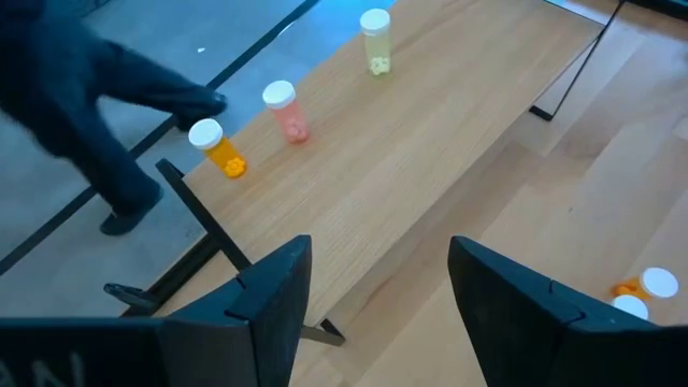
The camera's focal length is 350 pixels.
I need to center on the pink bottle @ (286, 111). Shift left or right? left
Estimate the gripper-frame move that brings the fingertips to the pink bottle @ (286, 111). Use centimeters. left by 6.2, then up by 2.3, then forward by 20.7
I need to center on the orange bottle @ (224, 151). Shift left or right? left
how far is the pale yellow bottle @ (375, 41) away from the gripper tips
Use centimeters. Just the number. 26.5
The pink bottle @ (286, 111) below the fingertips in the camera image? no
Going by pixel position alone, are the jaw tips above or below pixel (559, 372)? above
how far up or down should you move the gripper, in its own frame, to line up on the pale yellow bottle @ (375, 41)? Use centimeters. up by 8.1
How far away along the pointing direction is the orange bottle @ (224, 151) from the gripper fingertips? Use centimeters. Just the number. 20.2
